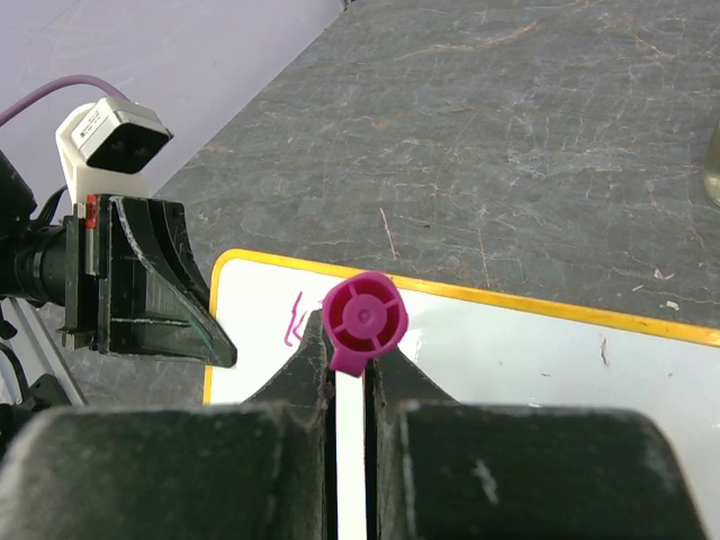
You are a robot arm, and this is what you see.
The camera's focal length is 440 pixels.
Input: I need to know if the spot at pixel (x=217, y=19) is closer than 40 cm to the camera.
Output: no
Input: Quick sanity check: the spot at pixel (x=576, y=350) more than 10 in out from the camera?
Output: no
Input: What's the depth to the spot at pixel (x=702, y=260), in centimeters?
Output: ~30.0 cm
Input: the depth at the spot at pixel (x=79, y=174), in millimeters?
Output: ~267 mm
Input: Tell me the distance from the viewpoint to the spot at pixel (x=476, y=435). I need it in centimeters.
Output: ~3.3 cm
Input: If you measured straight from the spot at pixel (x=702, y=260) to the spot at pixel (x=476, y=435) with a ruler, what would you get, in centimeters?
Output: ~35.3 cm
